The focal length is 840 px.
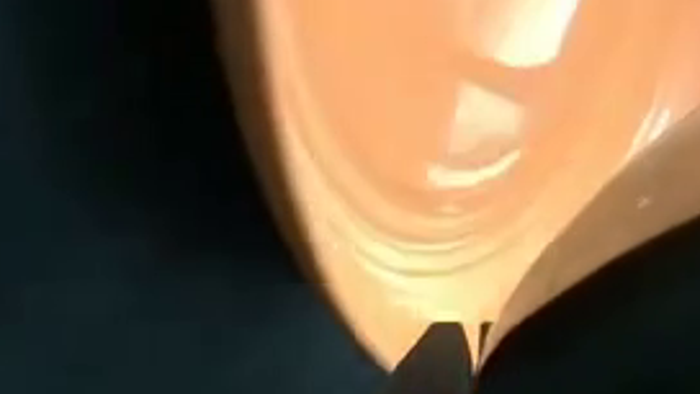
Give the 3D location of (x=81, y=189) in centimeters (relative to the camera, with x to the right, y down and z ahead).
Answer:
(-4.3, -0.1, 13.6)

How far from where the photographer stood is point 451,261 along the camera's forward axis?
210 millimetres

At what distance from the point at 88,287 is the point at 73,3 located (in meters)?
0.046

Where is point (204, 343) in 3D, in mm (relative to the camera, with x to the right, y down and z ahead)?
(-29, 30, 169)

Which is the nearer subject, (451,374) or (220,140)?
(451,374)

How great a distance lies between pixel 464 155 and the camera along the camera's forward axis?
222mm

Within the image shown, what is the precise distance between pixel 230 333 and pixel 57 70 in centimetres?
7.0

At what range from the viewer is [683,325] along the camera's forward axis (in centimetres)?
7.2

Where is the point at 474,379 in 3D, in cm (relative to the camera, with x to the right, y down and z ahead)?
(1.3, 1.9, 8.7)

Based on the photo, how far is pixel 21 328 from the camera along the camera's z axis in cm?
13.4

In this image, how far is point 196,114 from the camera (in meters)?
0.150

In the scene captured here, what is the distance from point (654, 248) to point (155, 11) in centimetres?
9.1

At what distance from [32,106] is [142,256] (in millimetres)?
36

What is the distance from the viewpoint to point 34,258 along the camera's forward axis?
13.2 centimetres

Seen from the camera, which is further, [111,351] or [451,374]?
[111,351]

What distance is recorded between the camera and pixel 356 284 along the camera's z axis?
14.4 cm

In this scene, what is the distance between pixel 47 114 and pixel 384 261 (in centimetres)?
7.9

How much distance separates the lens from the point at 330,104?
0.550 feet

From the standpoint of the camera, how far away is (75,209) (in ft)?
0.445

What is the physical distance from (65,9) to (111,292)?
49mm
